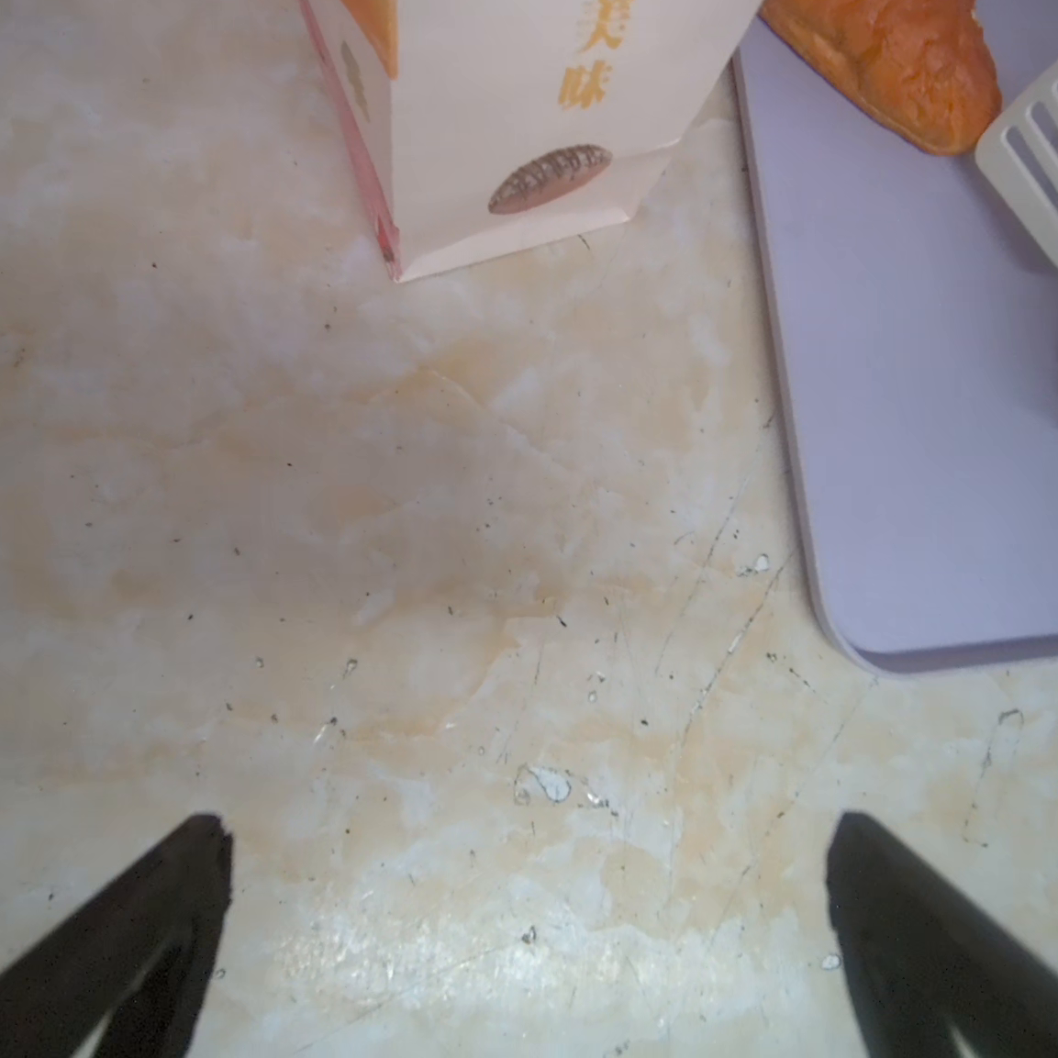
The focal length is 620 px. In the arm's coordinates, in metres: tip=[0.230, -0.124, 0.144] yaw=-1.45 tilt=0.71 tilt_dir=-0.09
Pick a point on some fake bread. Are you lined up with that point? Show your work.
Fake bread: at (882, 42)
Where the gripper would land if lowered straight down: (454, 739)
Offset right in the image ≈ 0.179 m
Offset up in the image ≈ 0.275 m
Image right, in the arm's axes = (cos(yaw), sin(yaw)) = (cos(-1.45), sin(-1.45)) = (0.121, -0.993)
Image up, in the arm's axes = (-sin(yaw), cos(yaw)) = (0.993, 0.121)
Move = offset right × image right + offset up × image up = 0.179 × (0.121, -0.993) + 0.275 × (0.993, 0.121) = (0.295, -0.144) m
Target = tip + move = (0.230, -0.124) + (0.295, -0.144) = (0.525, -0.268) m
Distance to move = √(0.295² + (-0.144)²) = 0.328 m
Lined up (within 0.02 m)? 0.328 ≥ 0.02, so no
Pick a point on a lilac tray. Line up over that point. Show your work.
Lilac tray: at (969, 435)
Where the gripper would land if lowered straight down: (454, 739)
Offset right in the image ≈ 0.230 m
Offset up in the image ≈ 0.118 m
Image right, in the arm's axes = (cos(yaw), sin(yaw)) = (cos(-1.45), sin(-1.45)) = (0.121, -0.993)
Image up, in the arm's axes = (-sin(yaw), cos(yaw)) = (0.993, 0.121)
Move = offset right × image right + offset up × image up = 0.230 × (0.121, -0.993) + 0.118 × (0.993, 0.121) = (0.145, -0.214) m
Target = tip + move = (0.230, -0.124) + (0.145, -0.214) = (0.375, -0.338) m
Distance to move = √(0.145² + (-0.214)²) = 0.258 m
Lined up before the move (within 0.02 m)? 0.258 ≥ 0.02, so no
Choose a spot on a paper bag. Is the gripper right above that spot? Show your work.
Paper bag: at (540, 100)
Where the gripper would land if lowered straight down: (454, 739)
Offset right in the image ≈ 0.014 m
Offset up in the image ≈ 0.175 m
Image right, in the arm's axes = (cos(yaw), sin(yaw)) = (cos(-1.45), sin(-1.45)) = (0.121, -0.993)
Image up, in the arm's axes = (-sin(yaw), cos(yaw)) = (0.993, 0.121)
Move = offset right × image right + offset up × image up = 0.014 × (0.121, -0.993) + 0.175 × (0.993, 0.121) = (0.175, 0.007) m
Target = tip + move = (0.230, -0.124) + (0.175, 0.007) = (0.405, -0.117) m
Distance to move = √(0.175² + 0.007²) = 0.175 m
Lined up (within 0.02 m)? 0.175 ≥ 0.02, so no
